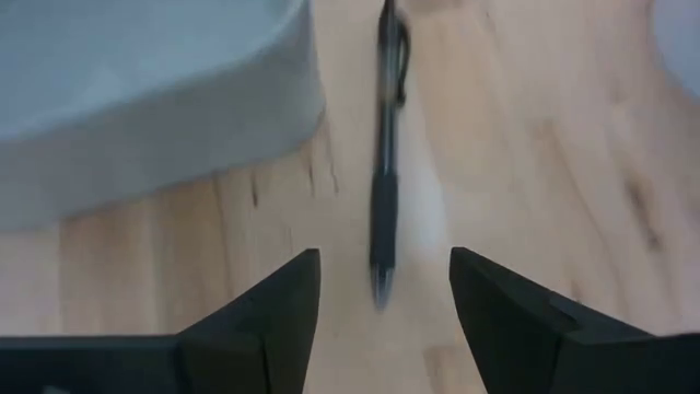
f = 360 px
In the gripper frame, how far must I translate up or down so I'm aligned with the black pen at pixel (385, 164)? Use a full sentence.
In the wrist camera image, the vertical offset of the black pen at pixel (385, 164) from the gripper's pointing line is 1.4 centimetres up.
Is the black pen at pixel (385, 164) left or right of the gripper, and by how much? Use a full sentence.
To be in line with the black pen at pixel (385, 164), the fingertips should slide 0.5 centimetres to the right.
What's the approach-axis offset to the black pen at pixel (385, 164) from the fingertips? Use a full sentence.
In the pointing direction, the distance still to close between the jaws and the black pen at pixel (385, 164) is 5.9 centimetres.
